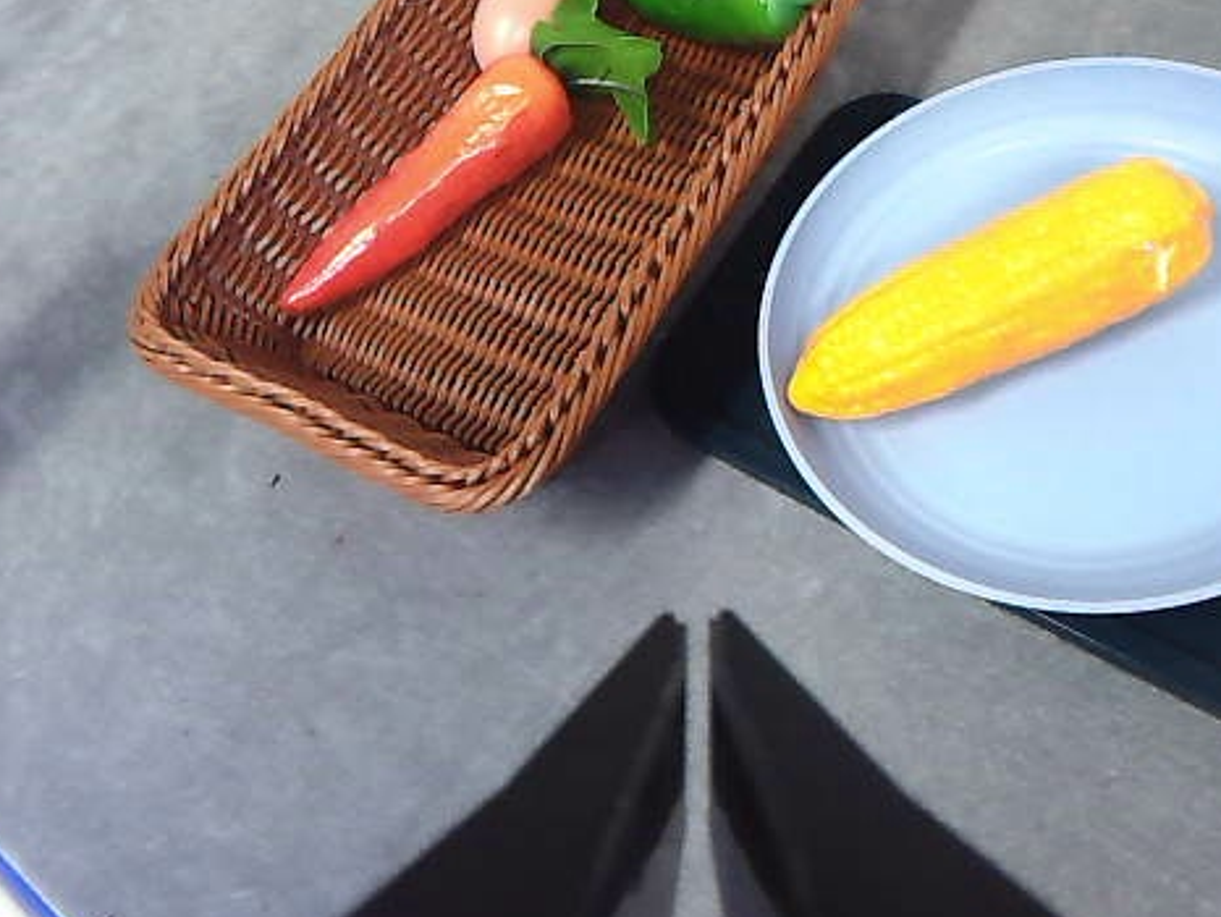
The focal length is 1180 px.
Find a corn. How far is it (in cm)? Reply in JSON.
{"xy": [1002, 289], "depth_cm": 35.4}
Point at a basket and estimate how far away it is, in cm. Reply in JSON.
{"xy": [360, 381], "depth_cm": 45.5}
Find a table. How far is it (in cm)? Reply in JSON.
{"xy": [148, 606], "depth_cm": 44.1}
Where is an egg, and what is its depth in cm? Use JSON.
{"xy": [520, 1], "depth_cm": 48.3}
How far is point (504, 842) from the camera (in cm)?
7.7
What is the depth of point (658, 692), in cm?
9.9
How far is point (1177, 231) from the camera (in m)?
0.348
